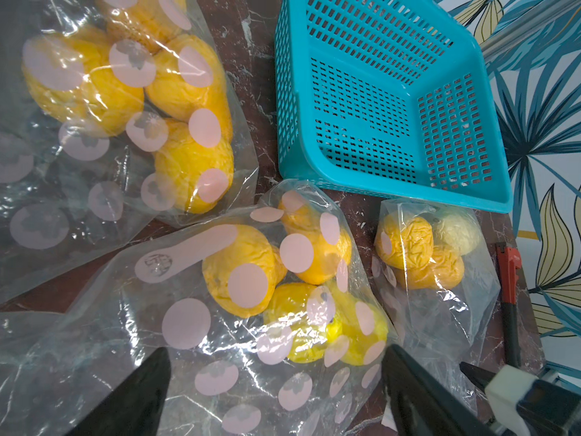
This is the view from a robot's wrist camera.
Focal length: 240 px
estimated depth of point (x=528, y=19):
58.8 cm
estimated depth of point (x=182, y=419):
15.2 cm
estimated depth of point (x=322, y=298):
17.9 cm
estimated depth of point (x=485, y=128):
38.0 cm
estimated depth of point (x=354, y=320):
20.0 cm
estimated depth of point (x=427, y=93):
44.3 cm
